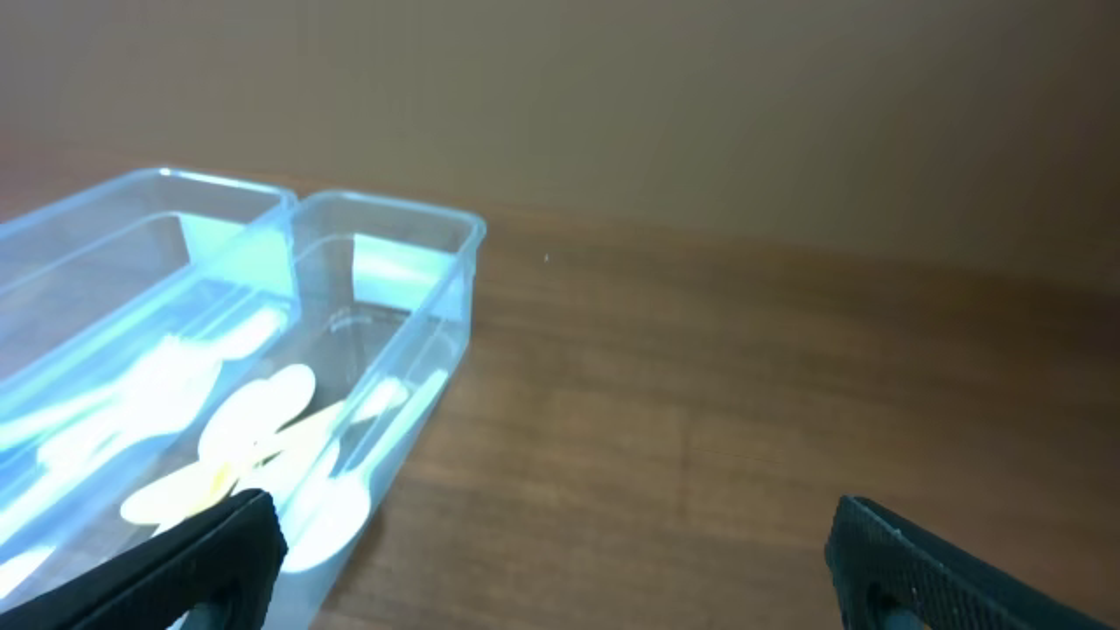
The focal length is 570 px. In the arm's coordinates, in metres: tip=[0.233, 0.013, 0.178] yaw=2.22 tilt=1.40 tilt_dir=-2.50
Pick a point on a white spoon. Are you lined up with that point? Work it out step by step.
White spoon: at (343, 504)
Going straight down, the gripper lands: below the picture
Error right in the picture: about -0.095 m
Error up in the picture: about 0.126 m
Picture right, in the arm's axes = (cos(yaw), sin(yaw)) = (cos(2.22), sin(2.22)) = (-0.605, 0.797)
Picture up, in the arm's axes = (-sin(yaw), cos(yaw)) = (-0.797, -0.605)
Move = error right * picture right + error up * picture up = -0.095 * (-0.605, 0.797) + 0.126 * (-0.797, -0.605) = (-0.043, -0.152) m
Goal = tip + move = (0.233, 0.013) + (-0.043, -0.152) = (0.190, -0.139) m
Distance to move = sqrt((-0.043)^2 + (-0.152)^2) = 0.158 m
Lined up (within 0.02 m)? 0.158 >= 0.02, so no
